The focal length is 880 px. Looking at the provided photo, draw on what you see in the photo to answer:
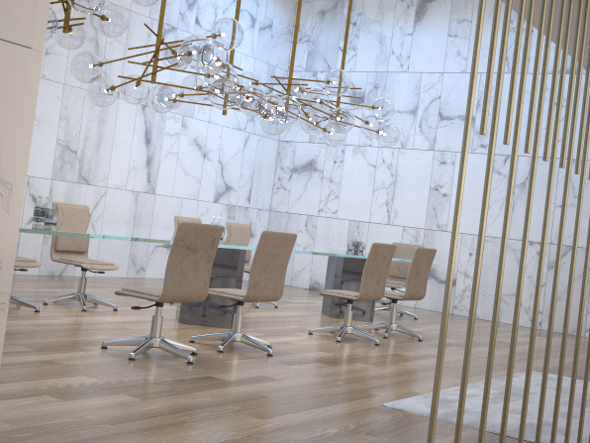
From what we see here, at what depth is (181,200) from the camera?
1352 centimetres

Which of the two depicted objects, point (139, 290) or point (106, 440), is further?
point (139, 290)

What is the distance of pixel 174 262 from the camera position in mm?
6151

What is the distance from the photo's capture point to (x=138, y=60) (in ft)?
40.7

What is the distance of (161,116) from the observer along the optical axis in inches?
510

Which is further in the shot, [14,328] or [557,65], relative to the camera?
[14,328]

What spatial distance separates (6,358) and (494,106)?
3759 millimetres

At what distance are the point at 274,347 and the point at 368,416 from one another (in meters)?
2.44

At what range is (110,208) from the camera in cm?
1228

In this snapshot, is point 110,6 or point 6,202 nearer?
point 6,202

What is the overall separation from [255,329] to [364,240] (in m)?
6.05

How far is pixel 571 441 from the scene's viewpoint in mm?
5176

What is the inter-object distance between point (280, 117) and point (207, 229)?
2129 mm

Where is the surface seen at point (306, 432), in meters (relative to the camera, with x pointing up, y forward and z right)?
(-1.10, 4.64, 0.06)

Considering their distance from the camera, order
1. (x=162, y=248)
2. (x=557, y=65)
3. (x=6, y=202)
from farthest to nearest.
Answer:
(x=162, y=248), (x=557, y=65), (x=6, y=202)

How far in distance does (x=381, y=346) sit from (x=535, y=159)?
524cm

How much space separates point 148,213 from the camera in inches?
510

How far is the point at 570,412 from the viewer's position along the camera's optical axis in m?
4.35

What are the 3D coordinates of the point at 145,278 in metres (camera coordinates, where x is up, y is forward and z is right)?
(-0.84, 12.90, -2.20)

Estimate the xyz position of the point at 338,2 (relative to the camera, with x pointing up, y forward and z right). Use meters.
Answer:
(3.79, 15.06, 0.74)

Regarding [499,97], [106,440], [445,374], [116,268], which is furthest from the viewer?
[116,268]

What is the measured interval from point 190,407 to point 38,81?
3957 millimetres

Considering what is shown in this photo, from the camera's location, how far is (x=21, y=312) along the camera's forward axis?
774 centimetres
